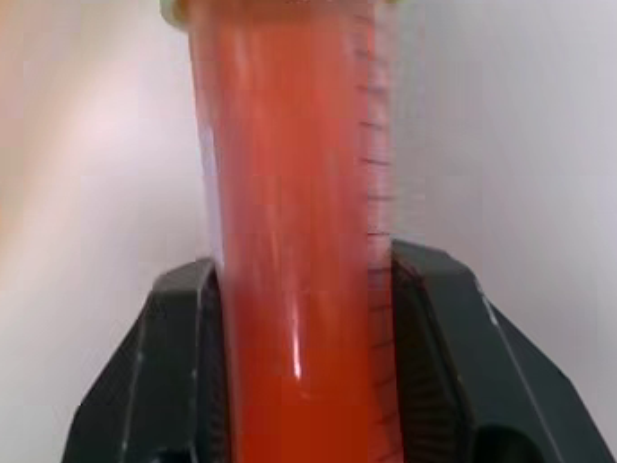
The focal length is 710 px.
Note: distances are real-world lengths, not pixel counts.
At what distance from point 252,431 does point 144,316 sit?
0.02m

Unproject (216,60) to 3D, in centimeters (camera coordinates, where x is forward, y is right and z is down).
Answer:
(8.6, -1.1, -2.1)

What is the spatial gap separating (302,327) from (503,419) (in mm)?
27

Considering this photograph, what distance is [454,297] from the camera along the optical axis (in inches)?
3.24

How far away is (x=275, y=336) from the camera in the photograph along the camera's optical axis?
85 millimetres

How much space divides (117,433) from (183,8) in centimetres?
5.5

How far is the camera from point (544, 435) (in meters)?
0.07

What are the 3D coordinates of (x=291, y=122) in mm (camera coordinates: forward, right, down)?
(84, -2, -13)

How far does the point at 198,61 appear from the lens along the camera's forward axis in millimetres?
90

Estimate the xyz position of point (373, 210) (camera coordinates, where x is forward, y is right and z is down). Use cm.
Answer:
(8.8, 0.8, -0.2)

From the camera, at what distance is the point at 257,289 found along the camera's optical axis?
0.09 metres

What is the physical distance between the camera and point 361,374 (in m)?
0.09

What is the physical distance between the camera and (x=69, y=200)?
0.13m

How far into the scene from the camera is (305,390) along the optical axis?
0.279 feet

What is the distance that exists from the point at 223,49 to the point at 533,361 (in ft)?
0.16

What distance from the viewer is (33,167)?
0.13 m
